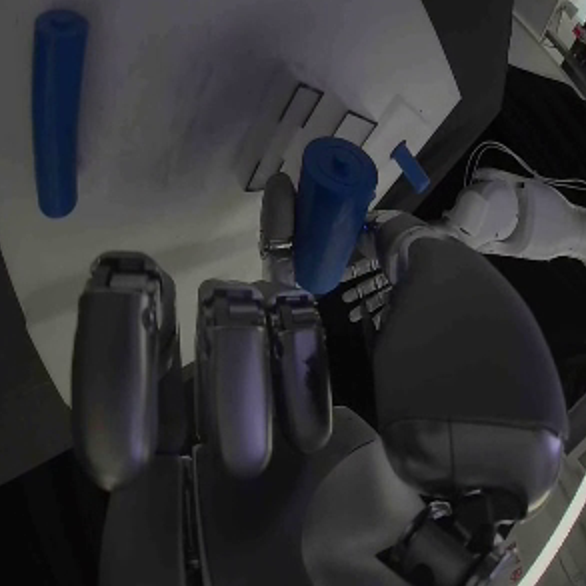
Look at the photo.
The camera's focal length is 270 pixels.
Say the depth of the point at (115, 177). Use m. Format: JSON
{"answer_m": 0.091}
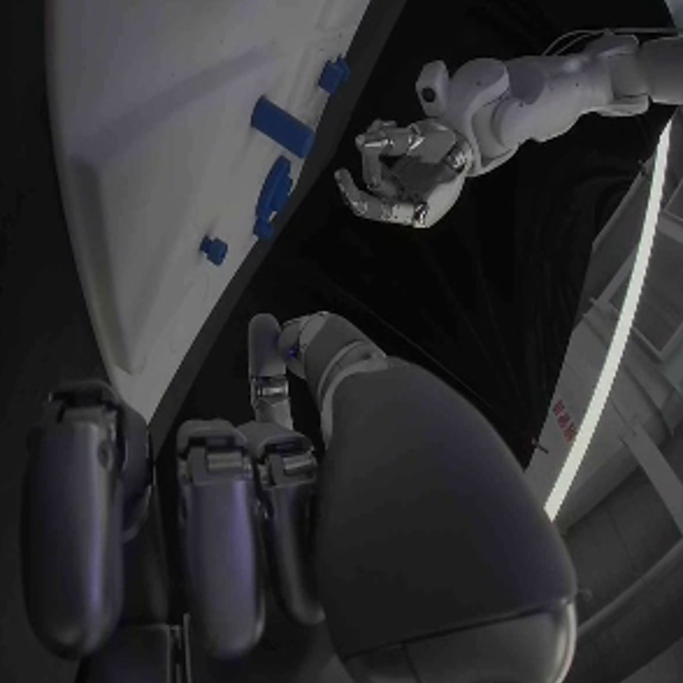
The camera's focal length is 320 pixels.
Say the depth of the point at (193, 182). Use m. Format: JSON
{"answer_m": 0.132}
